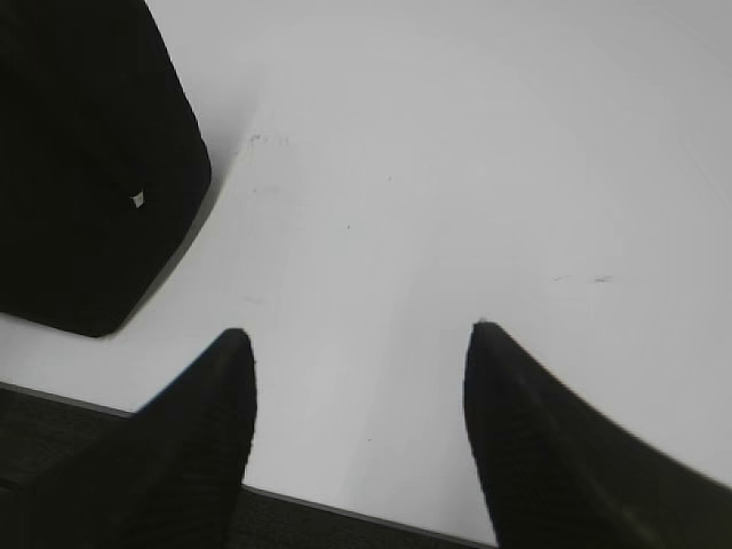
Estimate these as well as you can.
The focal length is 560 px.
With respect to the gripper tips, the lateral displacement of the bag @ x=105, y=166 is 14.4cm left.
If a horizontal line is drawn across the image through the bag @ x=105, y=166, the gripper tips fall below it.
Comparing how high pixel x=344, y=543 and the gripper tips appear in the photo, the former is lower.
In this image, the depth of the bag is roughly 32.6cm.
